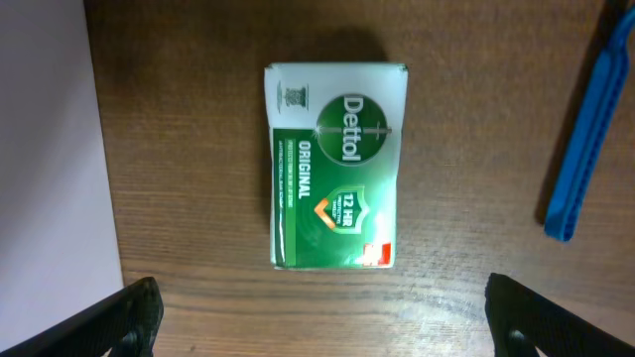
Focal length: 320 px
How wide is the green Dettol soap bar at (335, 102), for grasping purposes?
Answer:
0.052 m
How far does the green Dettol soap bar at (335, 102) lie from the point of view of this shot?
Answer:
0.127 m
